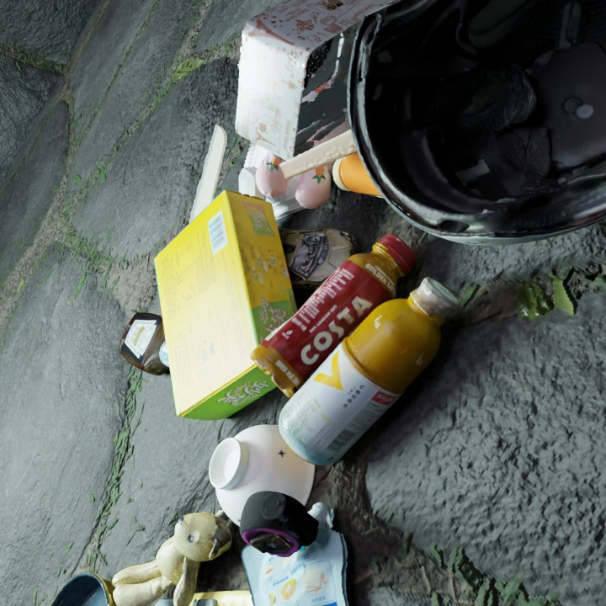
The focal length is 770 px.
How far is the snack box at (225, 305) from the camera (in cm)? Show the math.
Endpoints: (220, 193), (251, 403)
Real span ~ 23.6 cm
Span in the image = sqrt((251 - 220)**2 + (403 - 193)**2) = 212 px
Distance = focal length * real span / span in the image = 770 * 23.6 / 212 = 85.7 cm
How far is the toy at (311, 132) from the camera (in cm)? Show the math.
Endpoints: (318, 75), (277, 216)
Real span ~ 16.7 cm
Span in the image = sqrt((318 - 277)**2 + (216 - 75)**2) = 147 px
Distance = focal length * real span / span in the image = 770 * 16.7 / 147 = 87.5 cm
